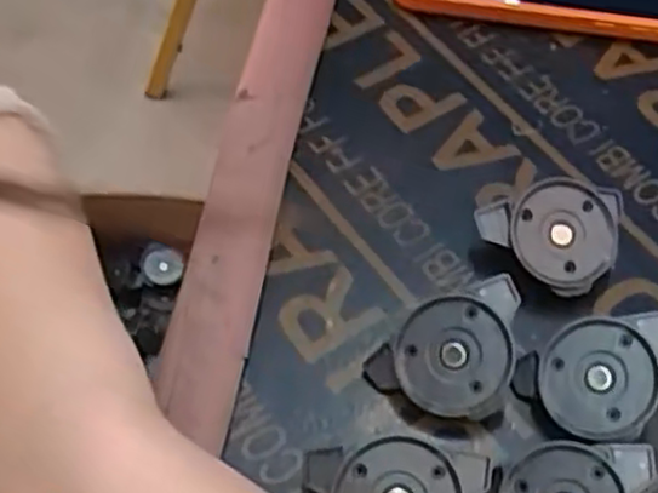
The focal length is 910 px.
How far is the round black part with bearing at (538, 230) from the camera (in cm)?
36.2
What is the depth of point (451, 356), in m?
0.32
